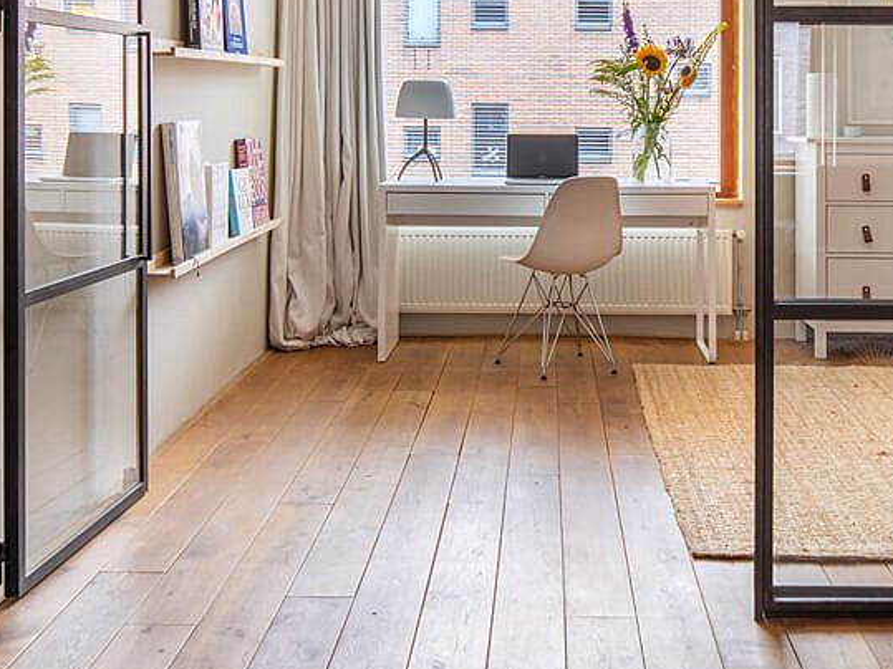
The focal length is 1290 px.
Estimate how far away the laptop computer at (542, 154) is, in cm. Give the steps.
Endpoints: (505, 157), (579, 157)
True size ≈ 33.1 cm
Size in the image = 579 - 505 = 74 px
Distance from the camera = focal length × true size / size in the image = 1290 × 33.1 / 74 = 577.0 cm
